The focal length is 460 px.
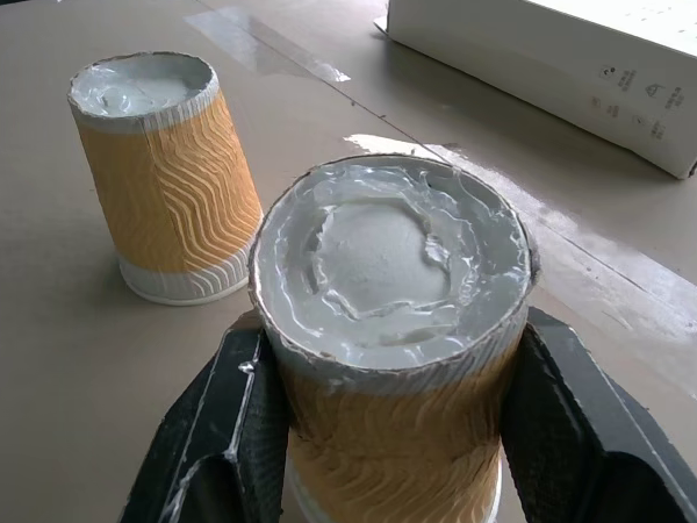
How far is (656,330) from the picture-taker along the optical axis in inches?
7.44

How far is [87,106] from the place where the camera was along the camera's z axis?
0.506 ft

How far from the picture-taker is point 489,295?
0.243ft

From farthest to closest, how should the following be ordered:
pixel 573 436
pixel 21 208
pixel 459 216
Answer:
1. pixel 21 208
2. pixel 459 216
3. pixel 573 436

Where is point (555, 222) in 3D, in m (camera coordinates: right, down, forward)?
(0.106, -0.020, 0.235)

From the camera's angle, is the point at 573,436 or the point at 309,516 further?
the point at 309,516

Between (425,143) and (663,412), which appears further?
(425,143)

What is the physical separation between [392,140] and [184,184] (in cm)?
16.5

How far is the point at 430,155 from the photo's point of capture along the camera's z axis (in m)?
0.280

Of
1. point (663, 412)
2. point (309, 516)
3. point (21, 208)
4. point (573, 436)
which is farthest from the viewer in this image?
point (21, 208)

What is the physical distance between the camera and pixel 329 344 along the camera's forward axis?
2.84 inches

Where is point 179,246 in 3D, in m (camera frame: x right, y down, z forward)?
(-0.063, -0.005, 0.171)

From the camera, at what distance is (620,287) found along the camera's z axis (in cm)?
20.5

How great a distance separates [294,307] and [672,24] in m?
0.307

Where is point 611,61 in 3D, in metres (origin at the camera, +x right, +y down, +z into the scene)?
(0.152, -0.116, 0.264)

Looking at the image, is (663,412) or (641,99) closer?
(663,412)

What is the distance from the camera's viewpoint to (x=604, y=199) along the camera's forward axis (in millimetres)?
249

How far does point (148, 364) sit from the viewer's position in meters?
0.179

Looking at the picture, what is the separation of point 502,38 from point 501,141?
0.081 meters

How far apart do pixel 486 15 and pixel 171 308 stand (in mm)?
280

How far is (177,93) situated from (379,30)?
0.992 feet

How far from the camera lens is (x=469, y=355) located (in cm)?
6.8

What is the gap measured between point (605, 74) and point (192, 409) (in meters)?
0.299
